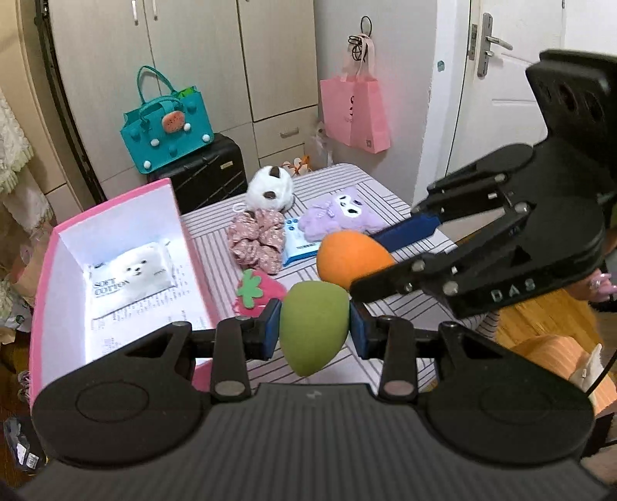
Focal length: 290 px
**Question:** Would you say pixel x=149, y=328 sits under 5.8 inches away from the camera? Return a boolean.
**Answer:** false

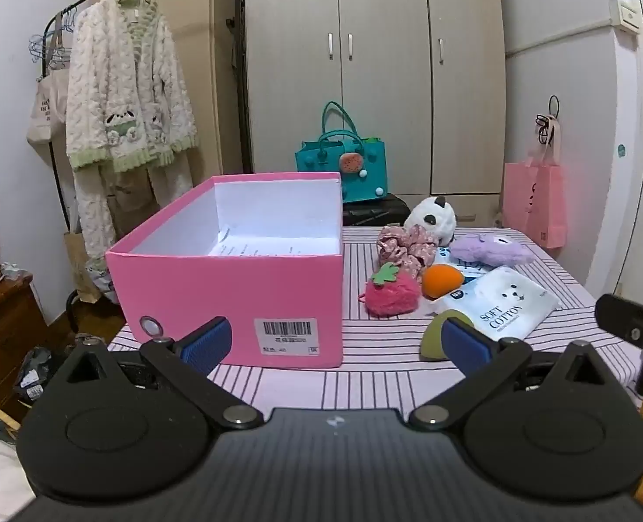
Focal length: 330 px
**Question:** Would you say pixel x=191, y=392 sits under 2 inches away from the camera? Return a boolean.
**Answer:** false

